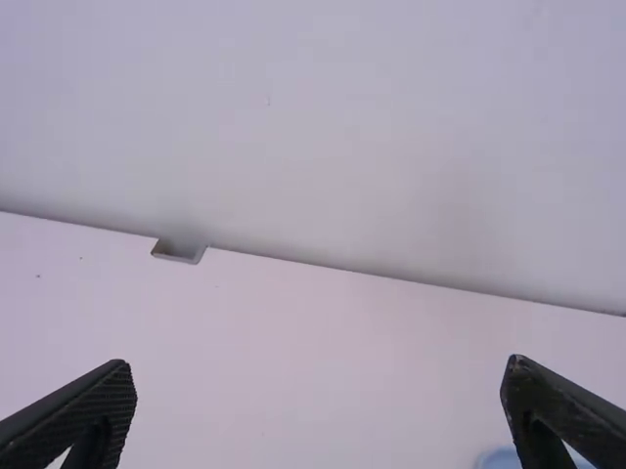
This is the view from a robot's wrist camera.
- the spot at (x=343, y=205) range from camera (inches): 18
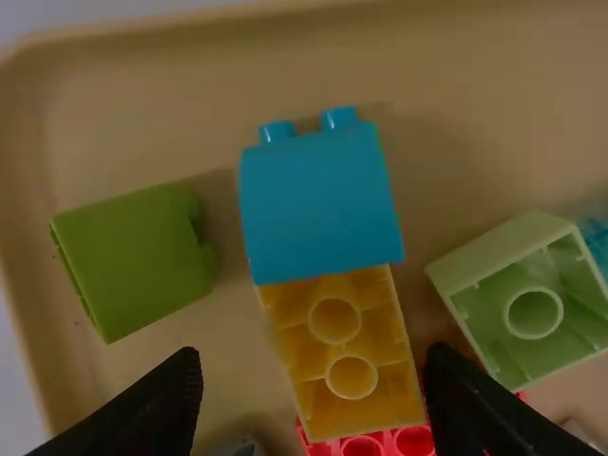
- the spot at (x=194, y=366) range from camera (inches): 4
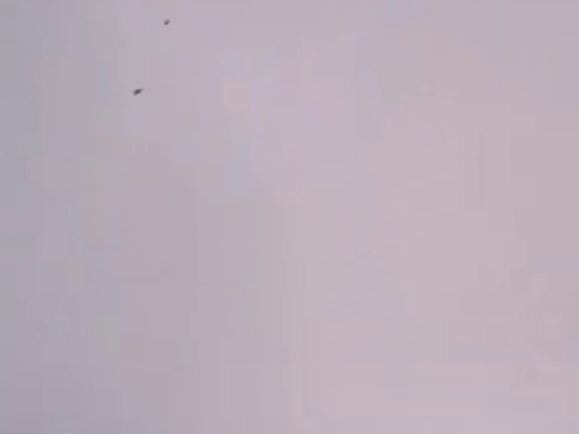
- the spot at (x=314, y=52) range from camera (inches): 13
